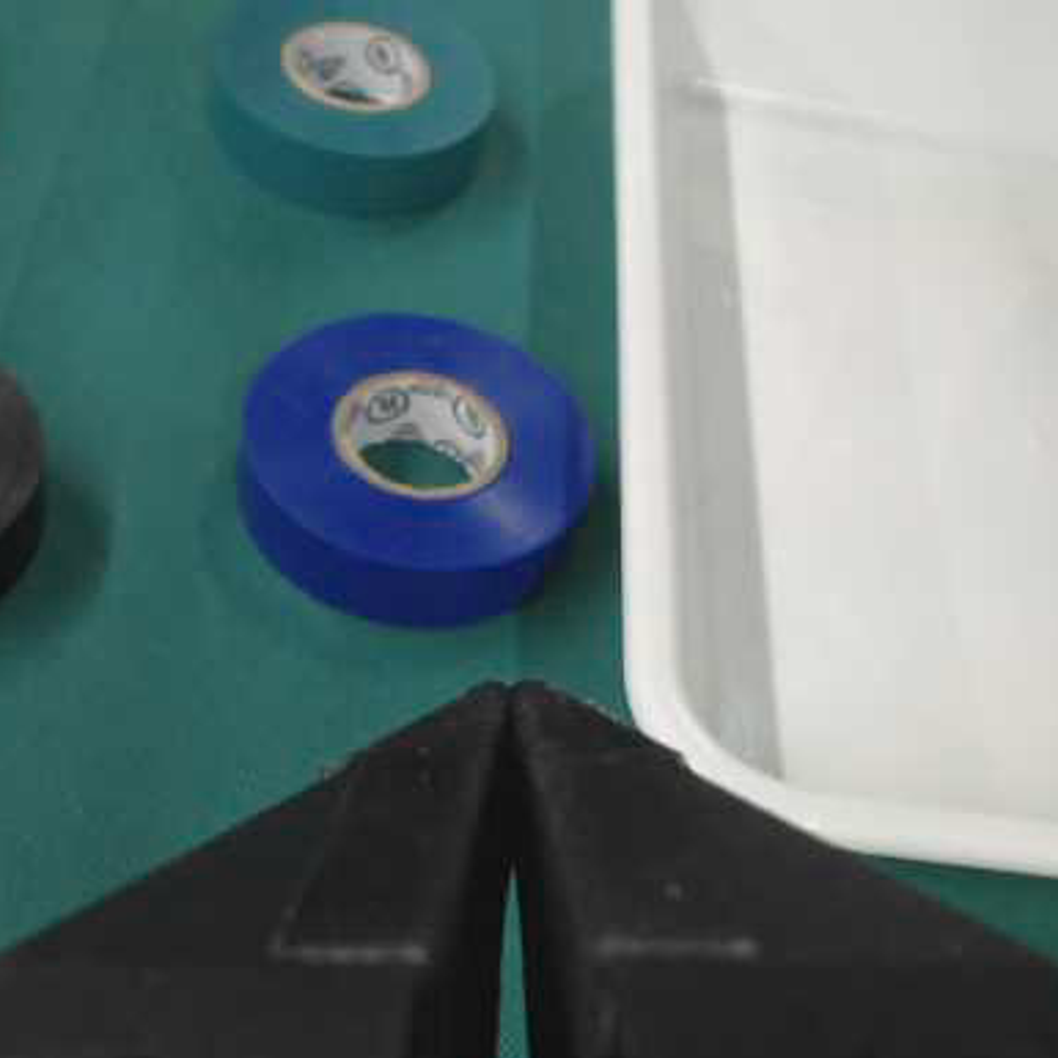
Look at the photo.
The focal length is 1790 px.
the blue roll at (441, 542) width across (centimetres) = 7
